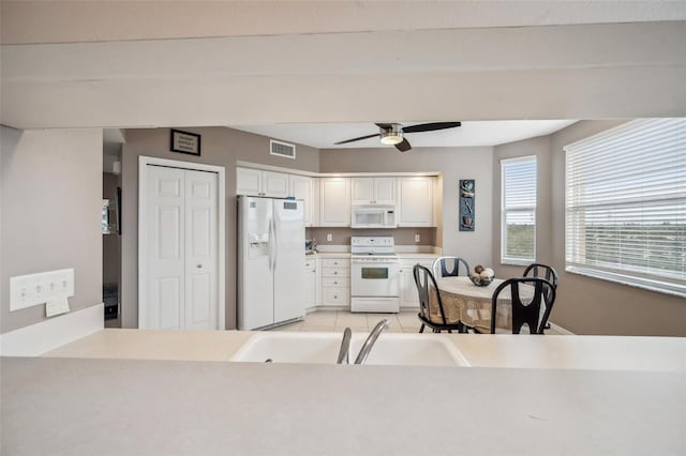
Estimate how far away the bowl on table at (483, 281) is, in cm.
262.1
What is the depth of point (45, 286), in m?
0.871
